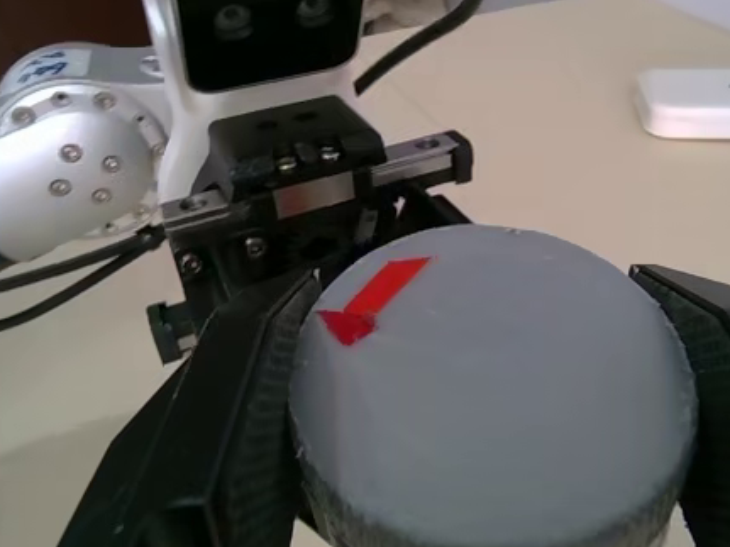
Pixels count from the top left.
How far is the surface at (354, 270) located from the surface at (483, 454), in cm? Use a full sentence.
In the real scene, the surface at (354, 270) and the surface at (483, 454) are separated by 3.3 cm, point to point.
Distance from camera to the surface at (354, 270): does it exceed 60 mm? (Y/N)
Y
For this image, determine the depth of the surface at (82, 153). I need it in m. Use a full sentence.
The estimated depth of the surface at (82, 153) from the camera is 0.220 m.
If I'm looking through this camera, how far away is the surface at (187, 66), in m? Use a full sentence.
In this image, the depth of the surface at (187, 66) is roughly 0.142 m.
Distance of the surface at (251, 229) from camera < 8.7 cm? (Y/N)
N
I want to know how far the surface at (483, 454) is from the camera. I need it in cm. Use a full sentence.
Relative to the camera, the surface at (483, 454) sits at a depth of 6.9 cm.
